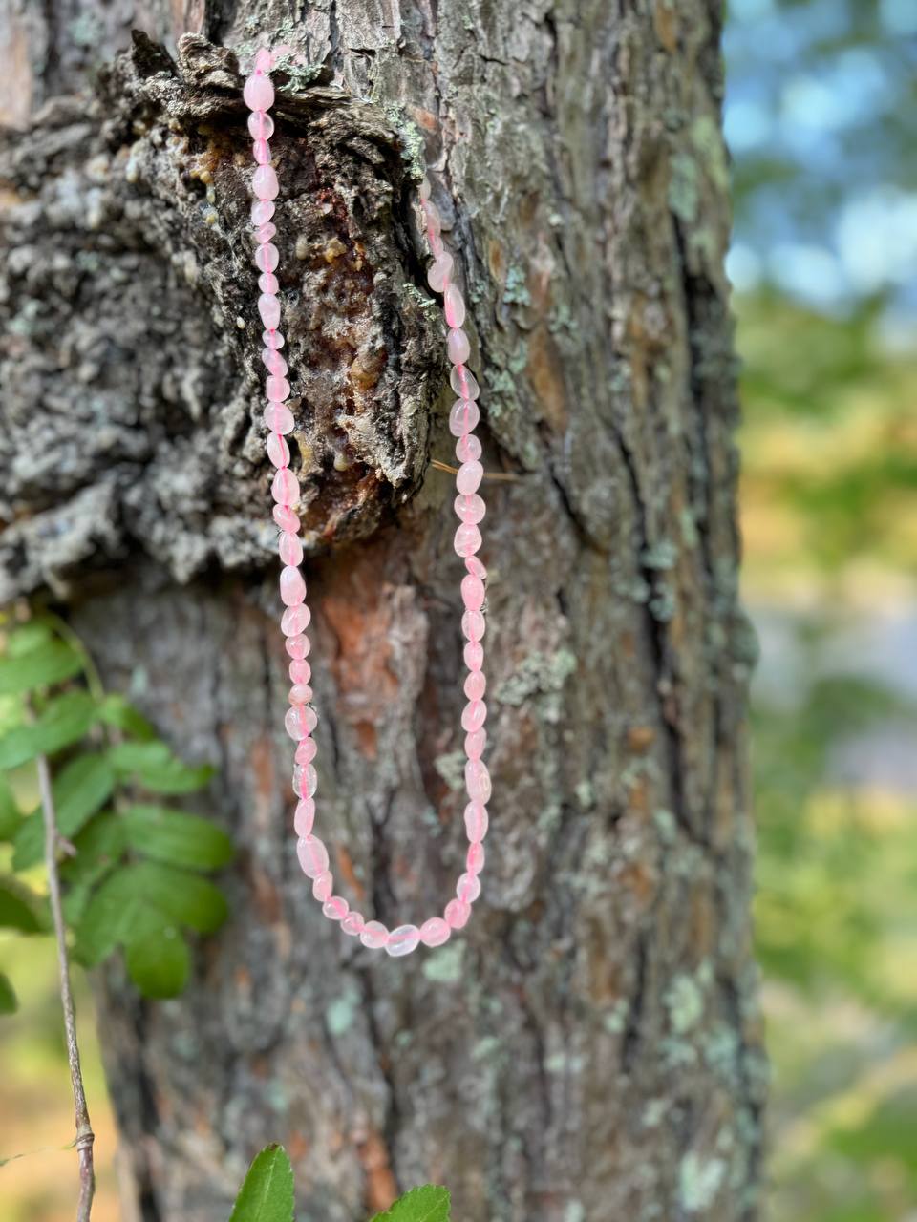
The green leaf at (68, 806) is approximately 1.3cm in width.
A gripper closing on the necklace needs an opening of about 4.6cm.
The physical length of the necklace comes to roughly 21.7cm.
Straight-line distance, the green leaf at (68, 806) to the necklace at (292, 549): 10.7cm.
In terms of distance to the camera, between the necklace and the green leaf at (68, 806) the larger belongs to the green leaf.
Taking its longest dimension, the green leaf at (68, 806) measures about 3.9cm.
